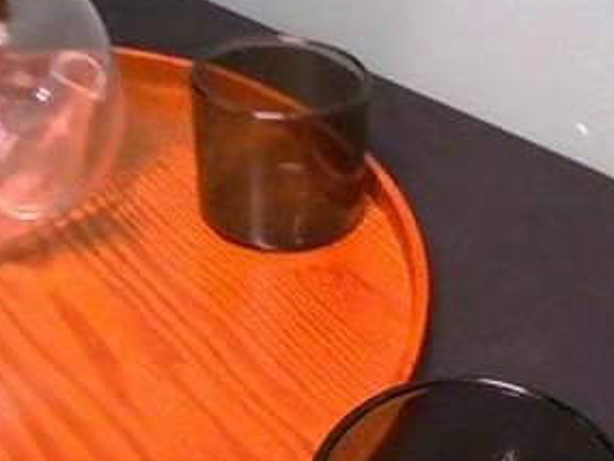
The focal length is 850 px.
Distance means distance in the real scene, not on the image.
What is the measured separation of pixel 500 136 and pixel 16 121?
0.245 meters

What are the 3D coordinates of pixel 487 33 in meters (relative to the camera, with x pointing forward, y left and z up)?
(0.441, -0.095, 0.103)

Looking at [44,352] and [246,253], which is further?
[246,253]

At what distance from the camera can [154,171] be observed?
38.5cm

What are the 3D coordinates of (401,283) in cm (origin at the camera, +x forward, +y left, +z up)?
(32.3, -3.7, -2.0)

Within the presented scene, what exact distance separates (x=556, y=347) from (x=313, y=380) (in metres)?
0.092

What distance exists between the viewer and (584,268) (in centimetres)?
34.5

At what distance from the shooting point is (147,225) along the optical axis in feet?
1.158

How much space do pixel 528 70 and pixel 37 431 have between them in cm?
29.4

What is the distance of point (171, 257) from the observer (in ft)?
1.102

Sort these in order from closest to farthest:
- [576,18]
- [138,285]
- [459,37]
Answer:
1. [138,285]
2. [576,18]
3. [459,37]

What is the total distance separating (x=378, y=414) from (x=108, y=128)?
0.179 m

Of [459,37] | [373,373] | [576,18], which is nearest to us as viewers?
[373,373]

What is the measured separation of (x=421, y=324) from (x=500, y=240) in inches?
3.66

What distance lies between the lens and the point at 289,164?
1.040ft

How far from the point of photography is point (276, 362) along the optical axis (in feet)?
0.943

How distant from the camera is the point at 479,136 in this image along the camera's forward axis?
44.1cm

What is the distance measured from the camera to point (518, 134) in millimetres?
452

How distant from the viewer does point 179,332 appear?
0.984ft

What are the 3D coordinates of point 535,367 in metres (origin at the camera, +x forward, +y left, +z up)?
(0.292, -0.081, -0.049)

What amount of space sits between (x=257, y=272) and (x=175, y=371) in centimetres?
6.0

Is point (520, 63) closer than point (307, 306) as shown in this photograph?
No

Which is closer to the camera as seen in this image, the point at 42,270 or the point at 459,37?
the point at 42,270
